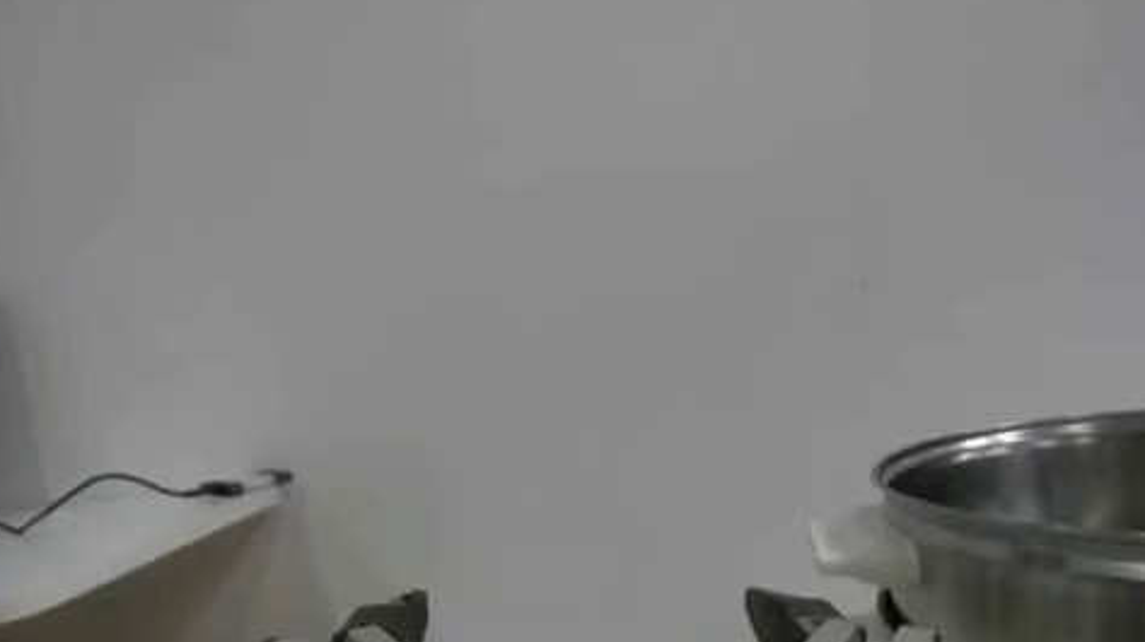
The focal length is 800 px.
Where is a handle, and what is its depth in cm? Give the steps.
Position in the image: (865, 553)
Edges: (818, 560), (908, 542)
Apparent size = √((908 - 818)² + (560 - 542)²) = 92 px
True size ≈ 4.1 cm
Distance = focal length × true size / apparent size = 800 × 4.1 / 92 = 35.7 cm
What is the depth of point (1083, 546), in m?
0.280
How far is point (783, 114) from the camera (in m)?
0.674
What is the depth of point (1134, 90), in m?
0.639
